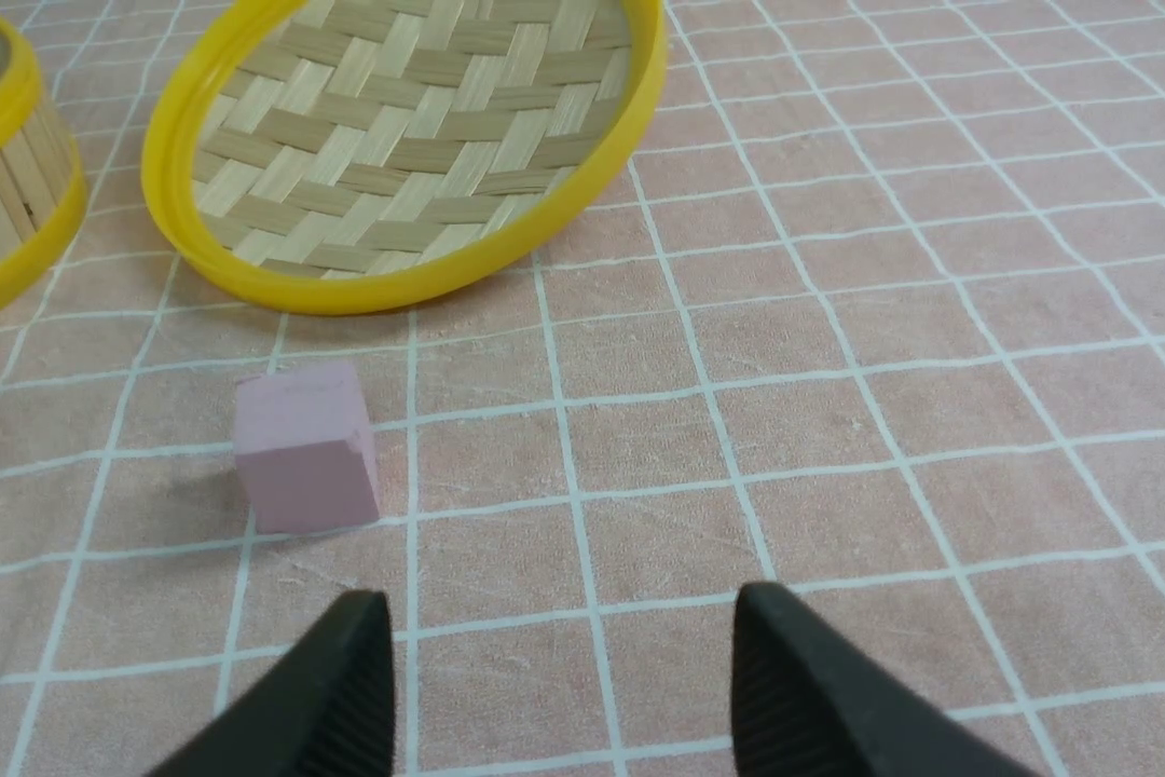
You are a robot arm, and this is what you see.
Going straight from the pink cube @ [304, 433] to the basket @ [391, 136] covers 19.9 cm.
The camera depth at the basket @ [391, 136] is 42.6 cm.
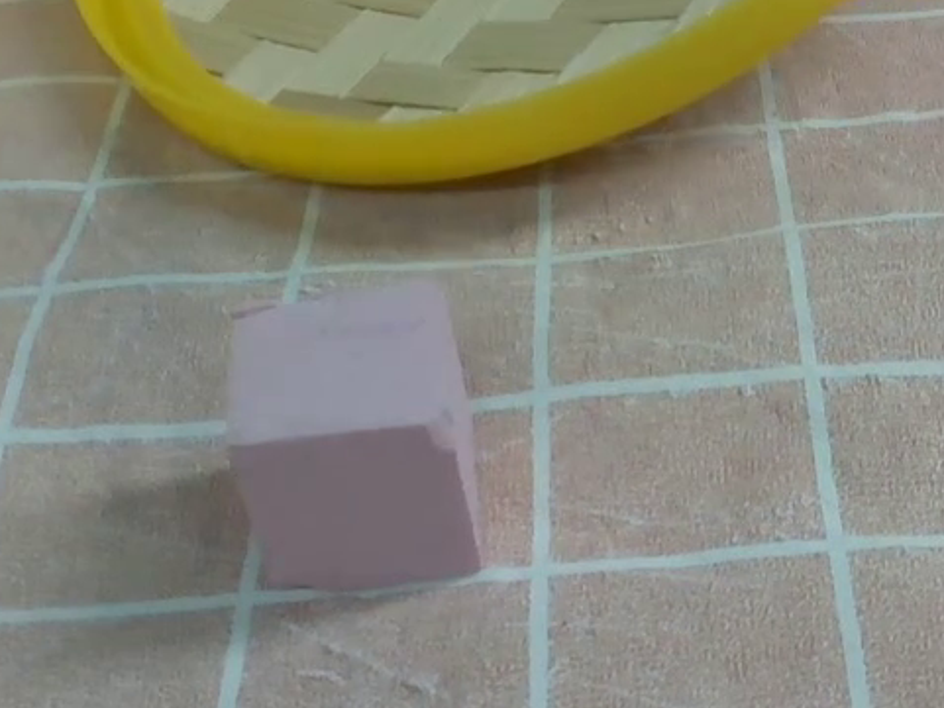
The camera depth at the pink cube @ [350, 432] is 26.9 cm.
